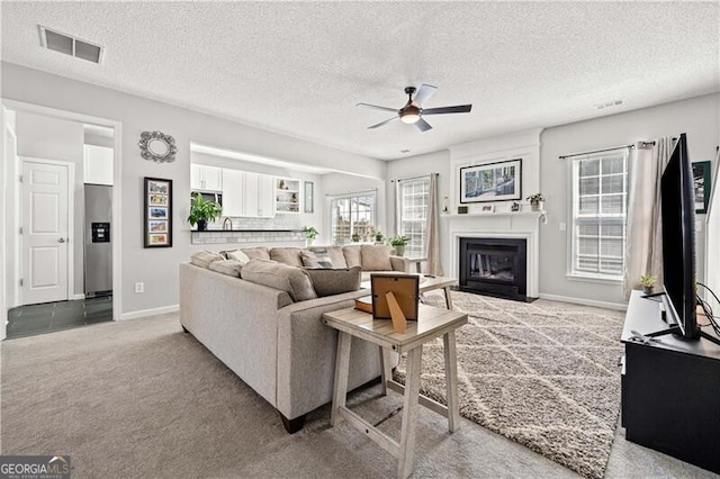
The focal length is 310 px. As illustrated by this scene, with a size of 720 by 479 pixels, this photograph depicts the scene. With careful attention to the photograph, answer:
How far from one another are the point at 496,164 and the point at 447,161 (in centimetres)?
99

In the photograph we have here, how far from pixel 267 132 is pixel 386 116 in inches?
73.4

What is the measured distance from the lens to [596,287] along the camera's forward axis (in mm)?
4254

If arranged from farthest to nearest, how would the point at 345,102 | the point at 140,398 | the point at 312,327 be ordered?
the point at 345,102, the point at 140,398, the point at 312,327

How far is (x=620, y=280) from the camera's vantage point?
160 inches

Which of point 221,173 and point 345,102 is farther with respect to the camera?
point 221,173

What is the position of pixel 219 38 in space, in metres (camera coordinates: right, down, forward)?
(-1.12, -1.61, 2.49)

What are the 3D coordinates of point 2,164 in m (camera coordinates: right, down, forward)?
(-3.28, -0.69, 2.85)

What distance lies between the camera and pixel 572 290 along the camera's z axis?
446 centimetres

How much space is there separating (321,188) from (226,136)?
404cm

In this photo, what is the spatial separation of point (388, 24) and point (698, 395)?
9.07 ft

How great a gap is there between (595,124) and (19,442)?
241 inches

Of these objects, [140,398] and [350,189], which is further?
[350,189]

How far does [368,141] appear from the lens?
17.5 feet

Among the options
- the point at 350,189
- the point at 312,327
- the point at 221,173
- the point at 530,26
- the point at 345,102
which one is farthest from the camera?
the point at 350,189

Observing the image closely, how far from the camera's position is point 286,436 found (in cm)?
158

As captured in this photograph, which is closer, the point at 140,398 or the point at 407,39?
the point at 140,398

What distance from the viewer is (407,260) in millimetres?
4719

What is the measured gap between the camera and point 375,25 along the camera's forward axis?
7.52ft

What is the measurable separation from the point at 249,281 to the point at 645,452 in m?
2.30

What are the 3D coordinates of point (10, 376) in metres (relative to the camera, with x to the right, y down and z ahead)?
(-2.48, 0.97, 2.20)

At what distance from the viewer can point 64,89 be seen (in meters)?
3.18

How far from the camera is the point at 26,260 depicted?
171 inches
